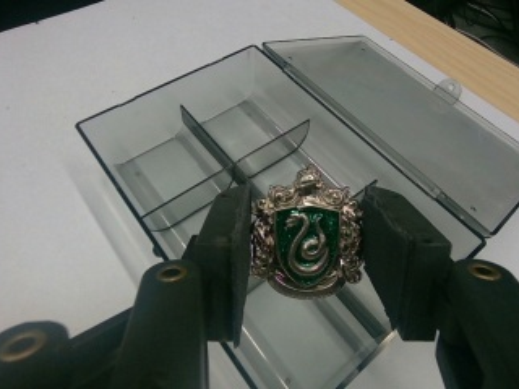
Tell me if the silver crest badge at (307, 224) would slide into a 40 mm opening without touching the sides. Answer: Yep
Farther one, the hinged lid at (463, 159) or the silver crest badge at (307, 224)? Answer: The hinged lid
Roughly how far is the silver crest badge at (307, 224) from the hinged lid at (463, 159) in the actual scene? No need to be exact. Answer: 0.20 m
